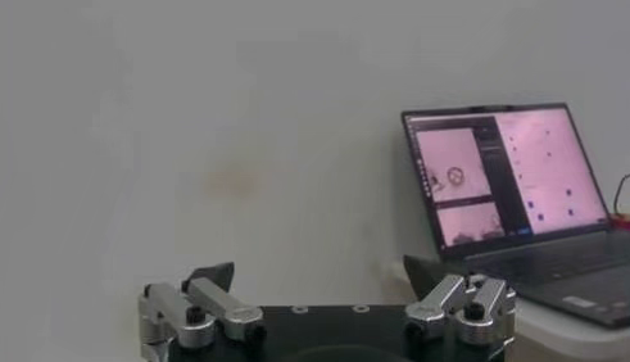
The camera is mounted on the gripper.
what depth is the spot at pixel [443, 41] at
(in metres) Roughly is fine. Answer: 0.77 metres
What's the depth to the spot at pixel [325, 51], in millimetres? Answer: 698 millimetres
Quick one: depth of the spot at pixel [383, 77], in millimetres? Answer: 735 millimetres
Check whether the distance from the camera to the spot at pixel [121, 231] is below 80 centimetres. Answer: Yes
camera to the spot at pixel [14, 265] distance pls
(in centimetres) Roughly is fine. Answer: 55 centimetres
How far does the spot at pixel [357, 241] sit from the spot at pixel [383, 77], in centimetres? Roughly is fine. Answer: 29 centimetres
